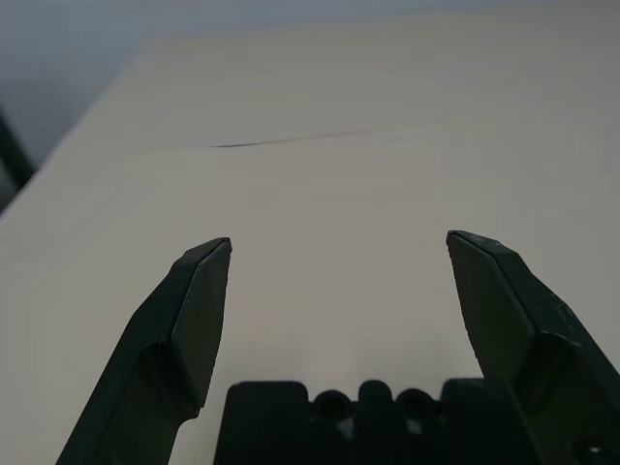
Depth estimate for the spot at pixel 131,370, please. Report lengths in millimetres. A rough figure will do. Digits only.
70
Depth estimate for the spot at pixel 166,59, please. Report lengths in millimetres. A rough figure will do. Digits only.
710
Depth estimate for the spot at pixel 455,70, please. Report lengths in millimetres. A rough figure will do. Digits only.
571
